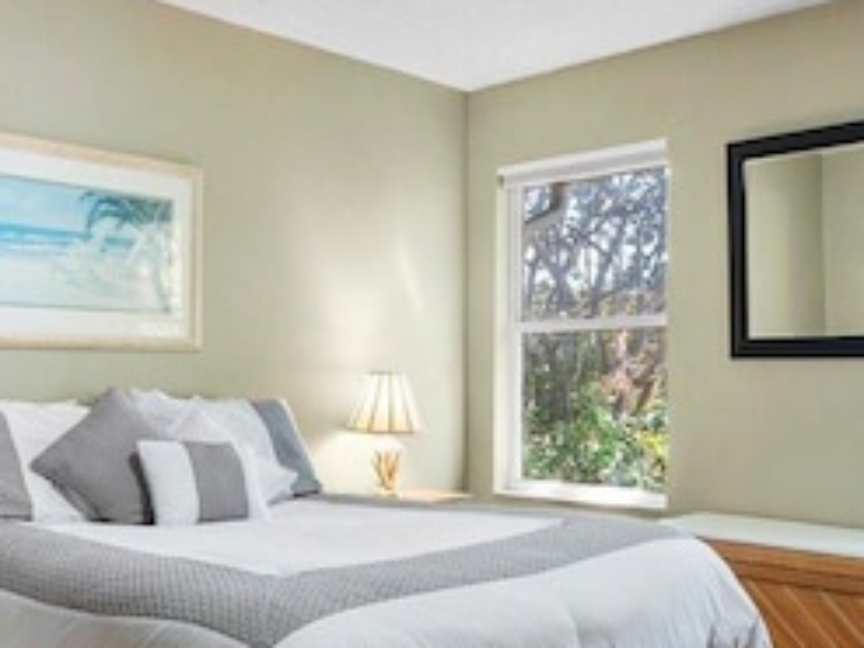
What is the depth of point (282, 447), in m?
3.844
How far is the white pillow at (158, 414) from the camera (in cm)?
358.0
